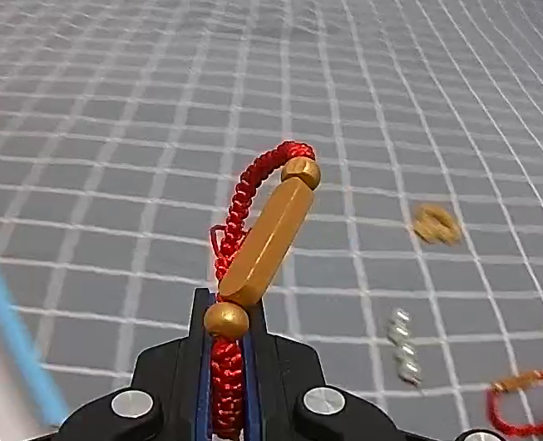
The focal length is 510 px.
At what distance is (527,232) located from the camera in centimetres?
40.9

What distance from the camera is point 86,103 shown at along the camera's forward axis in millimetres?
463

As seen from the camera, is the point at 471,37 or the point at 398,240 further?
the point at 471,37

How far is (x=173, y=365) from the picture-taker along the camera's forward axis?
88 mm

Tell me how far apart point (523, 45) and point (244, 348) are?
0.868 m

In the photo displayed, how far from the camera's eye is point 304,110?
51.0 cm

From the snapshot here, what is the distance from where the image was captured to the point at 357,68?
1.970ft

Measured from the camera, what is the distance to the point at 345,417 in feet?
0.245

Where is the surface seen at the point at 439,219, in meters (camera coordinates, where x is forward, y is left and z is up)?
(0.404, -0.138, 0.000)

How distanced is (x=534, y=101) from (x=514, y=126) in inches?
4.20

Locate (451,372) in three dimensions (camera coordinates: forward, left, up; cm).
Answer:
(30.0, -11.4, -9.6)

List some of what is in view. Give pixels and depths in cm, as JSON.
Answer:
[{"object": "gold bar", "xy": [266, 238], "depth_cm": 10.1}, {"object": "grey checked bed", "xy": [229, 38], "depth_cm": 61.9}]

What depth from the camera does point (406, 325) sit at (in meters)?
0.315

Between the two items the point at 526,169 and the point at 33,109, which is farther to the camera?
the point at 526,169

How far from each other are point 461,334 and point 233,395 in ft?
0.887

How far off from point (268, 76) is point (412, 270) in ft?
0.979

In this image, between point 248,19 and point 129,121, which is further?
point 248,19

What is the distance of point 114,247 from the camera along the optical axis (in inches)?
13.13
